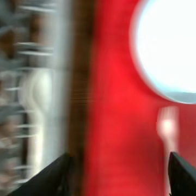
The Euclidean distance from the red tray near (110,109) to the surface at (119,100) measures 0.7in.
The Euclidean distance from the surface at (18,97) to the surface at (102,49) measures 4.8in.
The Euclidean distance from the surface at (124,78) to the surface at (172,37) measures 3.9in.
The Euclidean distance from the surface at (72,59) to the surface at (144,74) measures 4.1in.
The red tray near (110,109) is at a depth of 10.1in.
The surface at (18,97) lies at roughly 9.0in from the camera.
